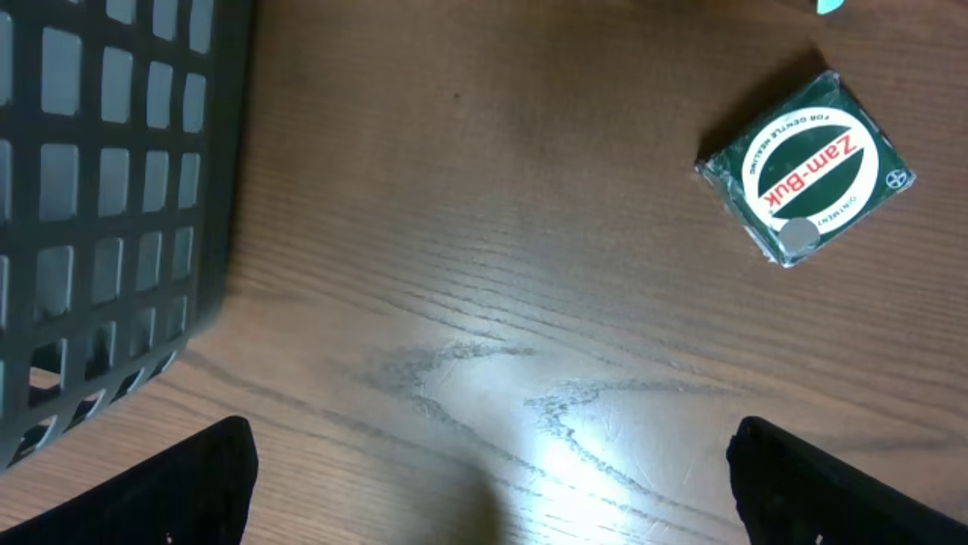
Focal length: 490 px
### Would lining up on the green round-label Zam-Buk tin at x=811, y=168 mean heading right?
Yep.

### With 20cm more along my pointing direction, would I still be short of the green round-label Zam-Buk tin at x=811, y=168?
Nope.

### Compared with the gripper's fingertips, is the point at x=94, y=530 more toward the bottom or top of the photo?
Bottom.

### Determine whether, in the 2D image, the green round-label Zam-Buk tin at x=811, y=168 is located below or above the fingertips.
Above.

